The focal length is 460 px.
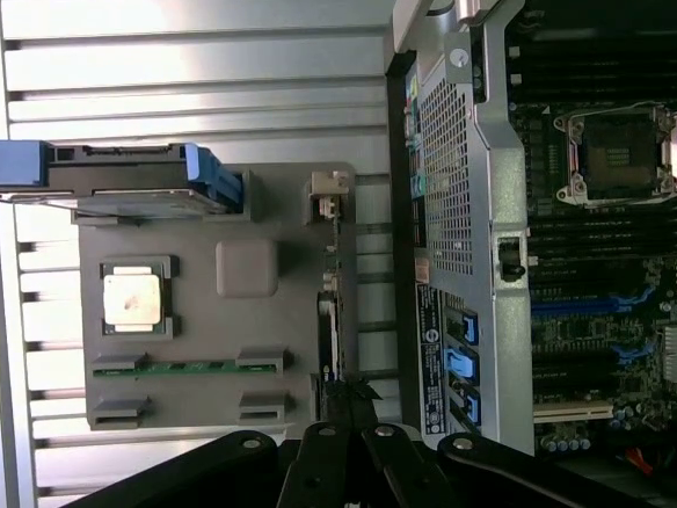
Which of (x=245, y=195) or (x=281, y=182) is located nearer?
(x=245, y=195)

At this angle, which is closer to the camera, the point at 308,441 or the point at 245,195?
the point at 308,441

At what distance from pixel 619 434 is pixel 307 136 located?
34.0cm

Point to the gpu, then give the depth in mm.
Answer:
(330, 309), 292 mm

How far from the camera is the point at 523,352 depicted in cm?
20.7

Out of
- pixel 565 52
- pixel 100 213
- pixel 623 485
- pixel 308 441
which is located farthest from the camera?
pixel 565 52

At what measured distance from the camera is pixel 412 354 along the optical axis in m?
0.360

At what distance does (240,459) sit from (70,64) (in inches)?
15.00

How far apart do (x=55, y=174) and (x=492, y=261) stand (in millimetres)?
205

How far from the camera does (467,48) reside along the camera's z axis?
8.56 inches

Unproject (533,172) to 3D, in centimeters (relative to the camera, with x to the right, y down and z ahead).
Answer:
(15.1, -6.3, 35.5)

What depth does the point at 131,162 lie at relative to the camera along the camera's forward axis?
8.22 inches

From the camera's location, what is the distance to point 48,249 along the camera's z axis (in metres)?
0.358

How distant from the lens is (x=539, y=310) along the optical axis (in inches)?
13.93

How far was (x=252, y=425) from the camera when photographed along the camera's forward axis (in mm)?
347

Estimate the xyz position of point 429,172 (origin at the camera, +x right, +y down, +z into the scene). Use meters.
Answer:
(0.060, -0.054, 0.304)

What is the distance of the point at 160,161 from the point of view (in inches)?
8.26

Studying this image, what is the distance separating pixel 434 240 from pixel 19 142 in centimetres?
23.4
